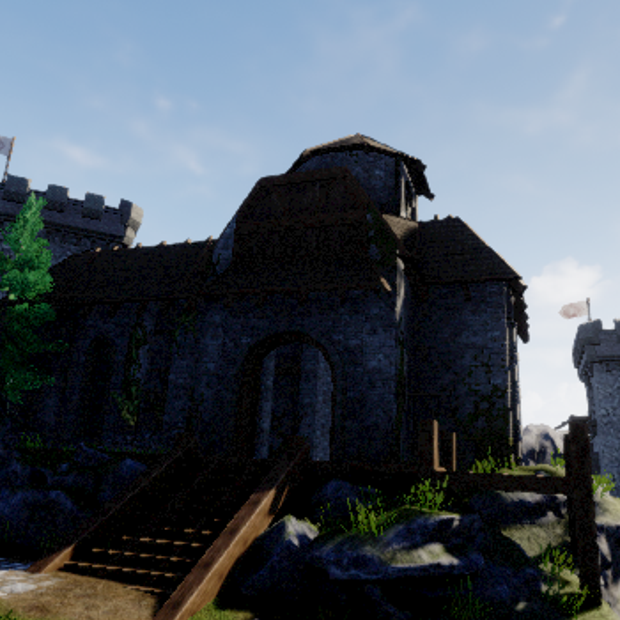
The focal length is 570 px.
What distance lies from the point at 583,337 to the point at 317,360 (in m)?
30.5

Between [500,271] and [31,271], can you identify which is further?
[31,271]

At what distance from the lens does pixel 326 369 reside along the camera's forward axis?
2701 centimetres

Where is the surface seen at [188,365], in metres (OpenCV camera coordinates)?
(-4.43, 2.03, 21.16)

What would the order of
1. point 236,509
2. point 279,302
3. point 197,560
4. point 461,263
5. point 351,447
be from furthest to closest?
point 461,263
point 279,302
point 351,447
point 236,509
point 197,560

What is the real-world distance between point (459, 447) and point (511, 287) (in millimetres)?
5438

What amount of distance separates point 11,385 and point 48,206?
24282mm

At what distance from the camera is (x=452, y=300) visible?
724 inches

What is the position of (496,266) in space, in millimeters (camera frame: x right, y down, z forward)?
(6034, -1408, 17949)

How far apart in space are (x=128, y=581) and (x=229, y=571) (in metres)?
1.67

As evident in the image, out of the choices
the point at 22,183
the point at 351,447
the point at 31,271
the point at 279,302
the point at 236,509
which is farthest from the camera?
the point at 22,183

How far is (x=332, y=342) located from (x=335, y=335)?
245 mm

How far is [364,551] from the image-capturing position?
9.57 m

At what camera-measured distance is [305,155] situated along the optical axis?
21954 mm

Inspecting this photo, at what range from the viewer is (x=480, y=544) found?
35.7ft

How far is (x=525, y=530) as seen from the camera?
1343 cm

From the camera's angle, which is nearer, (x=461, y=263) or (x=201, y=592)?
(x=201, y=592)

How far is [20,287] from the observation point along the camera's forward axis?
21.2m

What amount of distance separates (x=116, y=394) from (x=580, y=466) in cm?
1670

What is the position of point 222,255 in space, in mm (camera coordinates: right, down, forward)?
(-2807, -1770, 18471)

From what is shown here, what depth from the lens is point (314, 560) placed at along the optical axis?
9814 mm

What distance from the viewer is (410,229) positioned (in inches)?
815

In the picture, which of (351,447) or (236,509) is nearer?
(236,509)
